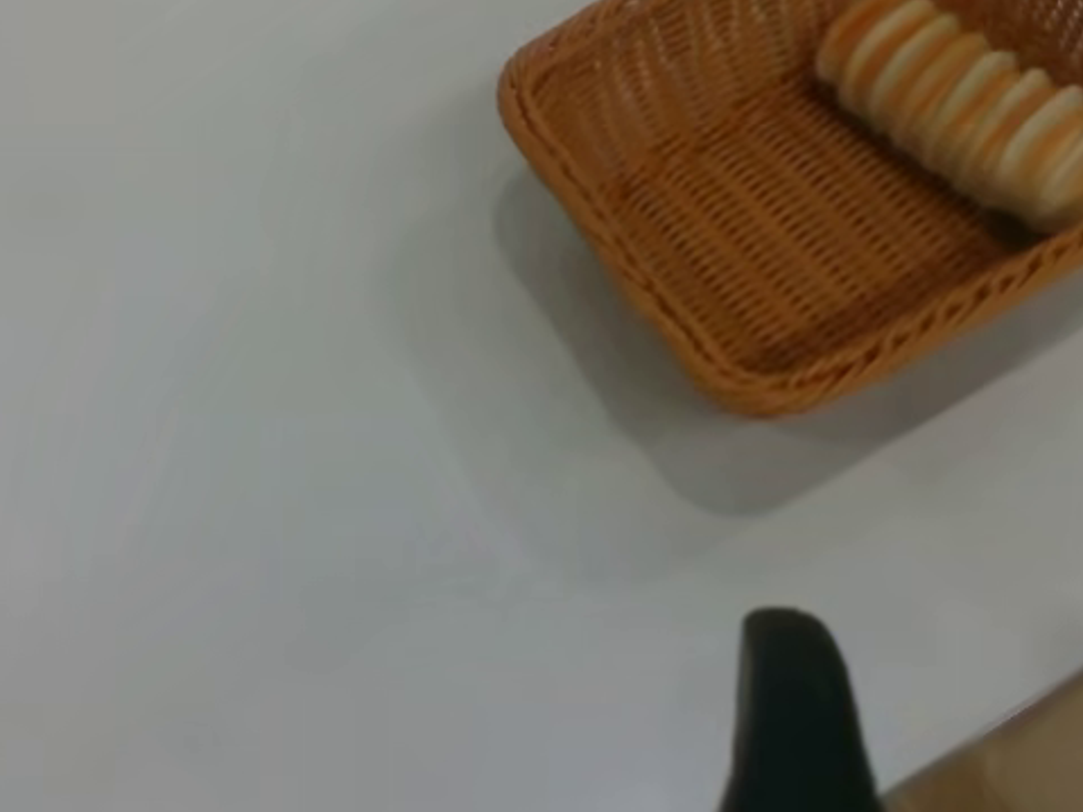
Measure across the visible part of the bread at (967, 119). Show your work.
Actual size ≈ 6.0 cm
Edges: (935, 175), (1007, 50)
Size in the image = √((1007 - 935)² + (175 - 50)²) = 144 px
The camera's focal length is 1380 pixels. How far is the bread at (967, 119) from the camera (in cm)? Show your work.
Depth = focal length × actual size / size in the image = 1380 × 6.0 / 144 = 57.5 cm
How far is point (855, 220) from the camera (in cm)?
62.2
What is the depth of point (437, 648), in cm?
54.9
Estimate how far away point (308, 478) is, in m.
0.586
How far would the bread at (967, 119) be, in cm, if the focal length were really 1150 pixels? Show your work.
Depth = focal length × actual size / size in the image = 1150 × 6.0 / 144 = 47.9 cm
